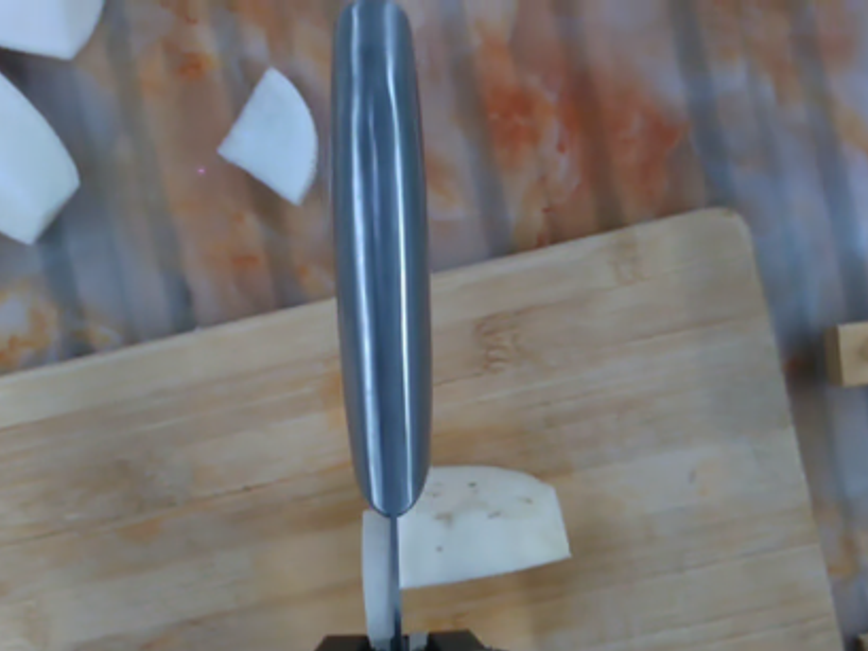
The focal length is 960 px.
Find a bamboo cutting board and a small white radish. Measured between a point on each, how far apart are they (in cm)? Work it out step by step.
Bamboo cutting board: pixel (98, 505), depth ~ 33.9 cm
Small white radish: pixel (268, 147), depth ~ 34.6 cm
Offset in the image plane ~ 14.1 cm
Depth offset = 34.6 - 33.9 = 0.7 cm
Distance = sqrt(offset in the image plane**2 + depth offset**2) = sqrt(14.1**2 + 0.7**2) = 14.1 cm
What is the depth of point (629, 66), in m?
0.344
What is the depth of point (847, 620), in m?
0.350
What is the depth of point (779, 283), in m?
0.346
